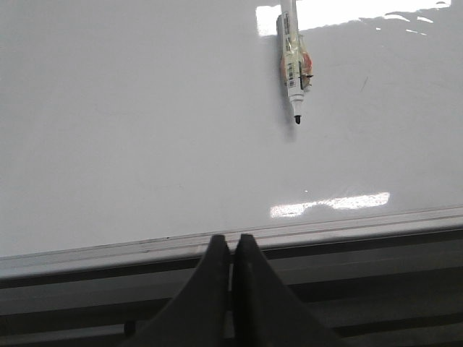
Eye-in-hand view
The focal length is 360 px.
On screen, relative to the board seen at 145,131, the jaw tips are lower.
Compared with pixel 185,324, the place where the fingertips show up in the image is higher.
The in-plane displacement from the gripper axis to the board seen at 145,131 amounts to 80 mm left and 24 mm down.
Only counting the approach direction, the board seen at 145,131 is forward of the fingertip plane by 236 mm.
